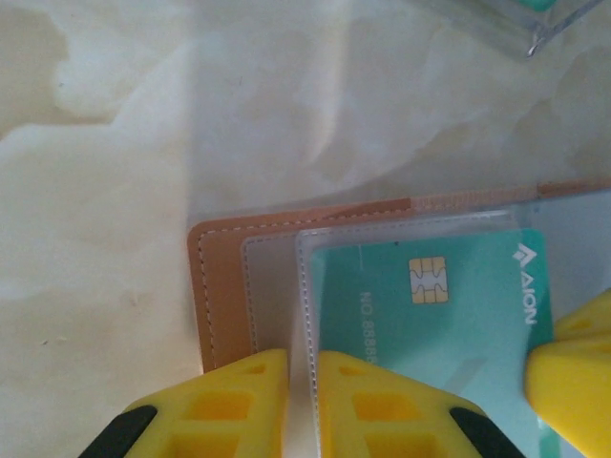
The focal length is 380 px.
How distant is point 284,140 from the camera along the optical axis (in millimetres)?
95

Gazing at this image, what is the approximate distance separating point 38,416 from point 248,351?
1.84 inches

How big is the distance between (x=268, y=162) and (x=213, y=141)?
14 millimetres

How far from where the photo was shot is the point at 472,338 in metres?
0.088

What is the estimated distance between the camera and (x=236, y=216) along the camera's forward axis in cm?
9.2

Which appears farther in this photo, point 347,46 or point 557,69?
point 557,69

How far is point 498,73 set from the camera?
118mm

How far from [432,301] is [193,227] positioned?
59mm

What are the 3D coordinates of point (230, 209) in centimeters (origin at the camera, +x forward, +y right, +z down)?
(9.2, -1.7, -0.6)

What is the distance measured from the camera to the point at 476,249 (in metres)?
0.087

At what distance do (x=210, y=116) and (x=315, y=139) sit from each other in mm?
27

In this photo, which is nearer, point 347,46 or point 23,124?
point 23,124

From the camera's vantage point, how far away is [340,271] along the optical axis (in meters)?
0.090

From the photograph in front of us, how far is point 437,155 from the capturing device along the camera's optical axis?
11.1 cm

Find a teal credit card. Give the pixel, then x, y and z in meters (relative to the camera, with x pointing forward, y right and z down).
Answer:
[449, 305], at (0.088, 0.035, 0.017)

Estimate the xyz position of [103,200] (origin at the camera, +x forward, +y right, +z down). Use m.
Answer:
(0.082, -0.043, -0.007)

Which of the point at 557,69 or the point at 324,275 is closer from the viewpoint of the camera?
the point at 324,275

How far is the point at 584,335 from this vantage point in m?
0.086
